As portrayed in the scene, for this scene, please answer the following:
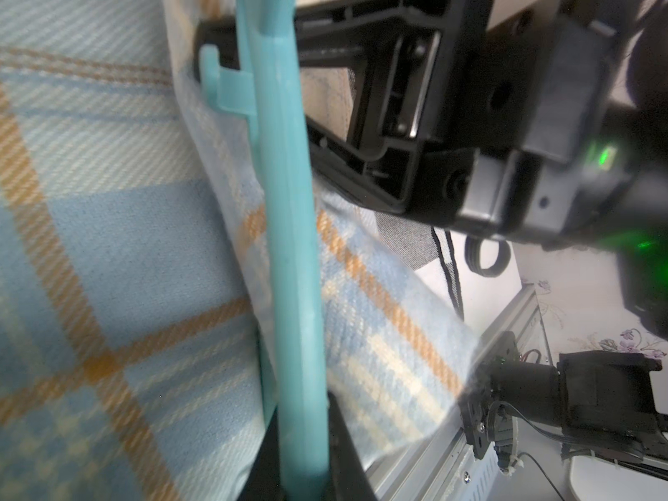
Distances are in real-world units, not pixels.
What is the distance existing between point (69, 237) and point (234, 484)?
0.374 ft

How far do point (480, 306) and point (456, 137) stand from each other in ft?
1.260

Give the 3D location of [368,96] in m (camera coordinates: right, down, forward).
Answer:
(0.012, -0.052, 0.102)

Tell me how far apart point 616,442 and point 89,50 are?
0.445m

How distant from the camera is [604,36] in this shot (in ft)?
0.216

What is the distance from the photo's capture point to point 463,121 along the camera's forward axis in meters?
0.083

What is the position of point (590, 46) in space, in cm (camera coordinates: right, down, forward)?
(5.5, -4.2, 6.6)

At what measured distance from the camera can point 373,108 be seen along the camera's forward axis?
0.300ft

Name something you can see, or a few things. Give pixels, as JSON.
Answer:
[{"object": "teal hanger", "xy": [286, 260]}]

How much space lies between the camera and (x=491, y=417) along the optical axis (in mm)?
350

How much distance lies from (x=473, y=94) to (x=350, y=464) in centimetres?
9.5

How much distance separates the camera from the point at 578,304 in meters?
0.602

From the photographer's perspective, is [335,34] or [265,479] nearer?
[265,479]

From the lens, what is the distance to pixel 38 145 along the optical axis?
71 millimetres

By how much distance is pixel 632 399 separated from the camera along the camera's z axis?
290 millimetres

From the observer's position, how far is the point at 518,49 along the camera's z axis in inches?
2.87

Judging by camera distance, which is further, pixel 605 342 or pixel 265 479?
pixel 605 342
